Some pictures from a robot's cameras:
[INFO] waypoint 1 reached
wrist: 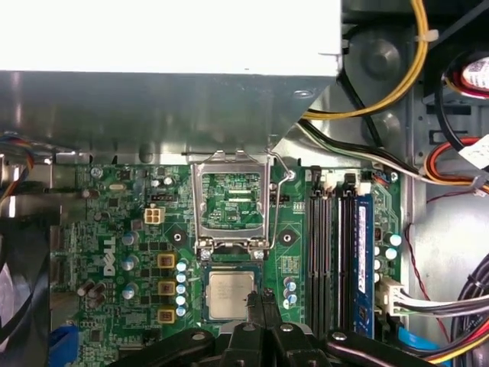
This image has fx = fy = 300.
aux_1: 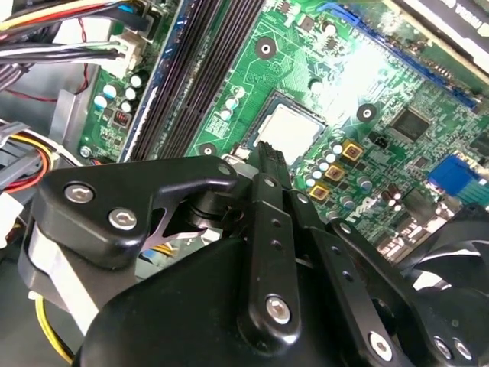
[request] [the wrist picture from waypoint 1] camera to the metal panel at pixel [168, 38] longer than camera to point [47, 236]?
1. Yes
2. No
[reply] 2.
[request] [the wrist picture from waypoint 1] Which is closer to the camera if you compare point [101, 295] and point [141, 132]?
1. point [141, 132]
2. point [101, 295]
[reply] 1.
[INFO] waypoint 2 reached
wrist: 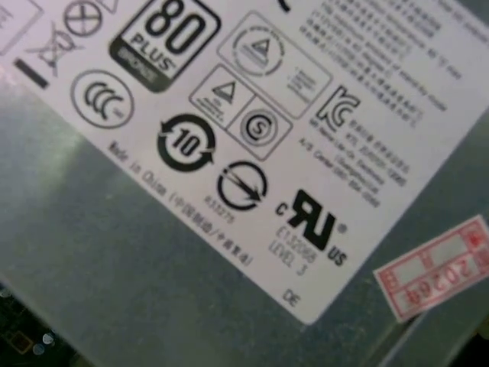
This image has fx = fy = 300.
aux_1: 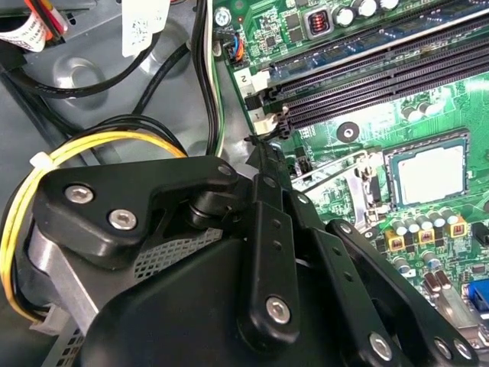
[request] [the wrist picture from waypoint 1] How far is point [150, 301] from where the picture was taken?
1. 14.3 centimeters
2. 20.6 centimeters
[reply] 2.
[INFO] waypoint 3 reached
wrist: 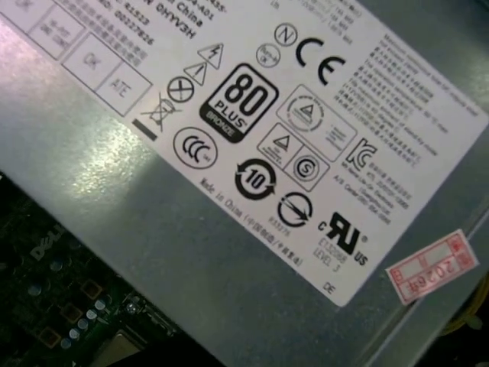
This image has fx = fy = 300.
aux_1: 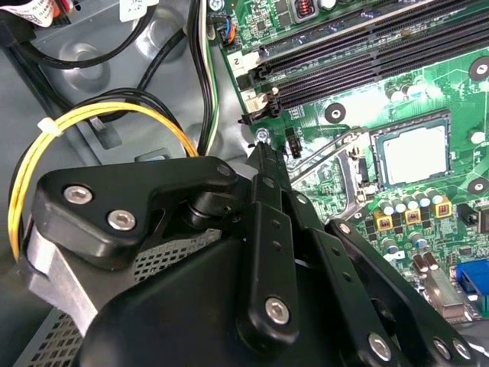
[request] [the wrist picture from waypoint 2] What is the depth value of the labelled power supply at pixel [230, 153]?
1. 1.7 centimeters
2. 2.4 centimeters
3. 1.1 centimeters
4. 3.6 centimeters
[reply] 4.
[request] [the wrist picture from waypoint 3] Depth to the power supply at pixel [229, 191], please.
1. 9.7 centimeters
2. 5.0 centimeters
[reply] 2.
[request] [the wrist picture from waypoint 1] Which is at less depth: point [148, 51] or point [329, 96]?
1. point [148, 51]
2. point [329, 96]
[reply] 1.
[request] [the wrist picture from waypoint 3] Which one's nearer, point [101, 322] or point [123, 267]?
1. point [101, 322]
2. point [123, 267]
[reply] 2.
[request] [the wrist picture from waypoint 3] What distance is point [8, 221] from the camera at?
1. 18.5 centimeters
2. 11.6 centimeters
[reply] 1.
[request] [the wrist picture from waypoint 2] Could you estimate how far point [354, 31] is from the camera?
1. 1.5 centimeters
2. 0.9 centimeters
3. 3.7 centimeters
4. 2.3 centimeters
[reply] 3.
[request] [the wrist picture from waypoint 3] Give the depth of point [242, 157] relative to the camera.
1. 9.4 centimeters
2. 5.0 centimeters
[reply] 2.
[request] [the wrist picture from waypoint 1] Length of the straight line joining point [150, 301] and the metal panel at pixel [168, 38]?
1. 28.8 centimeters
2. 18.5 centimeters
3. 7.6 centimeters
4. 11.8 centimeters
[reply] 2.
